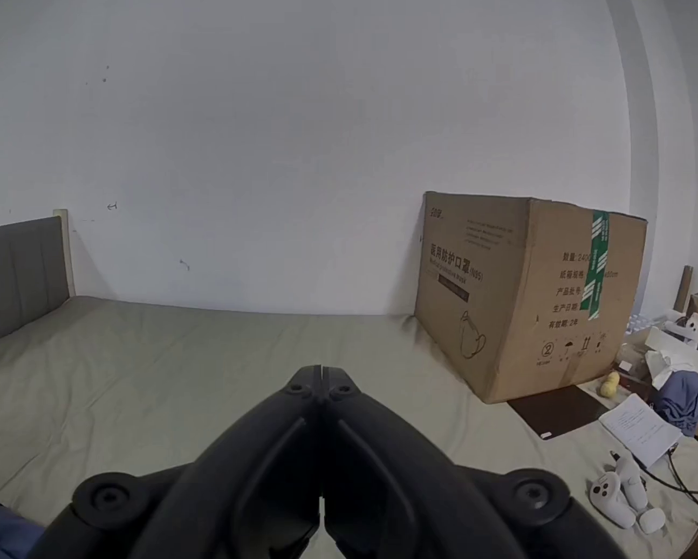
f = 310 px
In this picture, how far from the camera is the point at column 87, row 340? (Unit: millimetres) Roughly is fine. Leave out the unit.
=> 707
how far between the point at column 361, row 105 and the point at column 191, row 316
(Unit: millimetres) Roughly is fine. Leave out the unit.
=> 1004
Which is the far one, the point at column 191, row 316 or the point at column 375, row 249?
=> point at column 375, row 249
